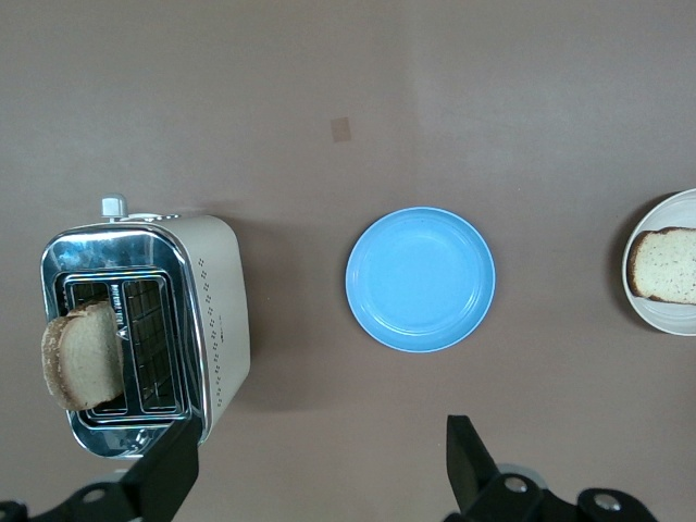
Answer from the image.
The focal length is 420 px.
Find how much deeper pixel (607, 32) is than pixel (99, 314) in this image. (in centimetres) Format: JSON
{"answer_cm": 11.2}
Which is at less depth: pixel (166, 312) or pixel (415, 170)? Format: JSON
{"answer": "pixel (166, 312)"}
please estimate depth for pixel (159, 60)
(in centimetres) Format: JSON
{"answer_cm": 54.5}
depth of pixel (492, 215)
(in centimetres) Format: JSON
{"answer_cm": 56.9}
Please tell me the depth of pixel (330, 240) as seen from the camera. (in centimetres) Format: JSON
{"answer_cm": 58.0}
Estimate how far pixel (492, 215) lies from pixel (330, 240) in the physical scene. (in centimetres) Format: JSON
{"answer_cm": 22.2}
